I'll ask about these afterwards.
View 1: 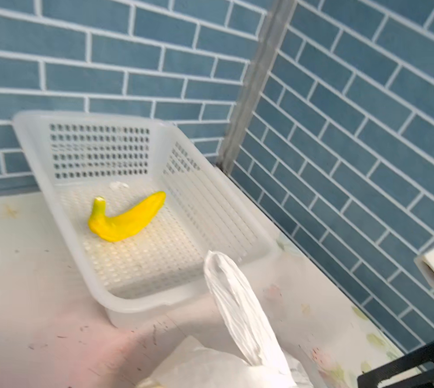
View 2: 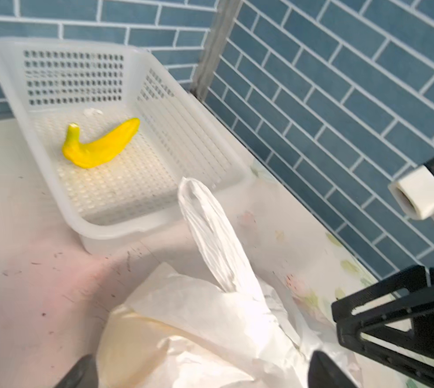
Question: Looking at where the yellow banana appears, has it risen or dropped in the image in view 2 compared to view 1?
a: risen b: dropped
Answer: a

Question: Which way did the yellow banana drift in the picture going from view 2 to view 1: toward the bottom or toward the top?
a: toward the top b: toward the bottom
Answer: b

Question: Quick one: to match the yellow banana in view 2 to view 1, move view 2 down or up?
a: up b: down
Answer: b

